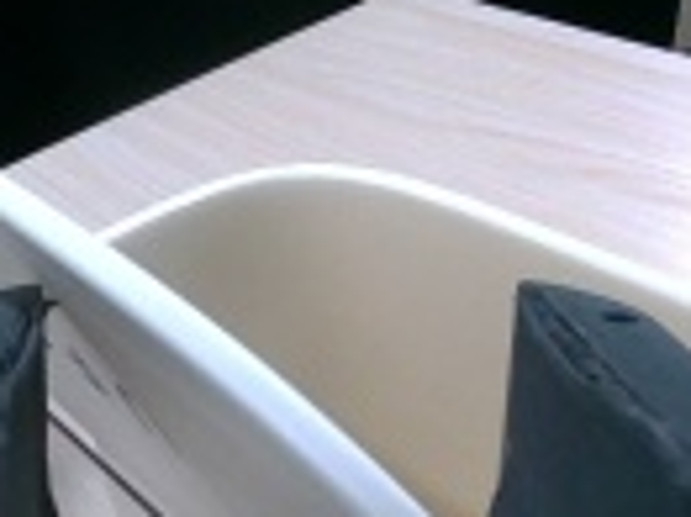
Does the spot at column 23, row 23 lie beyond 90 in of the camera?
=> no
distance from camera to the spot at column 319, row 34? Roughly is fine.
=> The depth is 67 cm.
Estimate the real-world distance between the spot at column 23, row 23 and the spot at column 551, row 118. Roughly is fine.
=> ~61 cm
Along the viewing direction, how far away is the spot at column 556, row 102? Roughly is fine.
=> 57 cm.
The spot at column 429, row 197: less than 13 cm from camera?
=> no
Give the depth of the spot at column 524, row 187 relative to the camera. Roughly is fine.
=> I'd say 50 cm.
